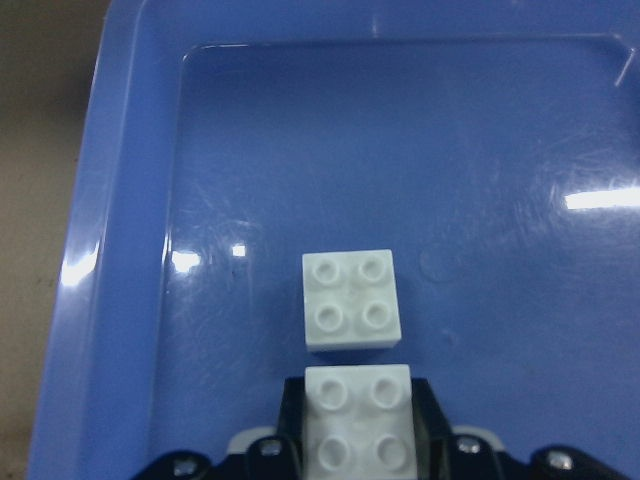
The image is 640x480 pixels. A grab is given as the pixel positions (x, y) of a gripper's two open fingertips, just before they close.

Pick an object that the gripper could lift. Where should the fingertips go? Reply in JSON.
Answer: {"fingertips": [[275, 306], [422, 302]]}

